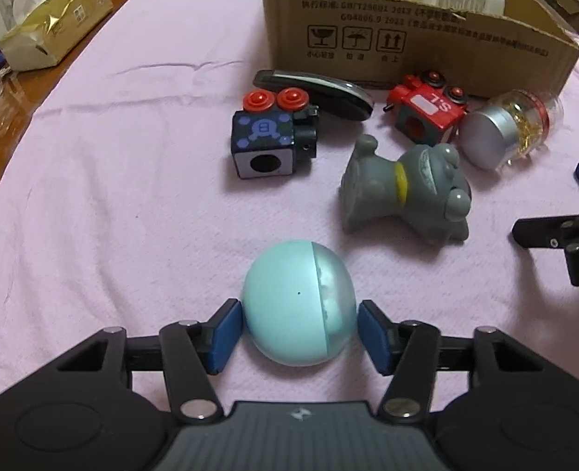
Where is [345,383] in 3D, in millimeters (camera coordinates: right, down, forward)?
(25, 69, 148)

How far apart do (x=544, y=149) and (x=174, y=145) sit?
0.28m

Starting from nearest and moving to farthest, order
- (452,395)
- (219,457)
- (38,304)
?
(219,457) → (452,395) → (38,304)

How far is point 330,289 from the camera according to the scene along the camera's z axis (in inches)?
5.60

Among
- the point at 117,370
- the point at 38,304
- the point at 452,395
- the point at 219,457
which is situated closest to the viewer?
the point at 219,457

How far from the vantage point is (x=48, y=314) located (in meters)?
0.16

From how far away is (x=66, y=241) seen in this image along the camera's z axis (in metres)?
0.18

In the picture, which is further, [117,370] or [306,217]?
[306,217]

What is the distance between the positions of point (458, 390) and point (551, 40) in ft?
0.81

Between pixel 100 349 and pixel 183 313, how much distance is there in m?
0.08

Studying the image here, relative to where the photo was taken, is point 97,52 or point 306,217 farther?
point 97,52

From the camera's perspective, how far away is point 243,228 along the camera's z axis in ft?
0.61

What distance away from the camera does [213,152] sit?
213 millimetres

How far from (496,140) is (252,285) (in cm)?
16.4

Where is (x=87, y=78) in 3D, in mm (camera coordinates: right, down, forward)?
(-195, -149, 265)

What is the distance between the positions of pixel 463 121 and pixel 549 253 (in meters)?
0.10

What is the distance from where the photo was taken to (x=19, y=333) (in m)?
0.15

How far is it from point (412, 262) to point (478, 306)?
0.145 ft

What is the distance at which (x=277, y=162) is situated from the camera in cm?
19.0

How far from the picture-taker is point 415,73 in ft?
0.73

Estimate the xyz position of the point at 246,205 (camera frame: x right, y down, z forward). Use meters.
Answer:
(-0.024, -0.017, 0.194)

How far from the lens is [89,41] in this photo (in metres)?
0.31

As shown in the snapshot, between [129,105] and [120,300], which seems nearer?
[120,300]
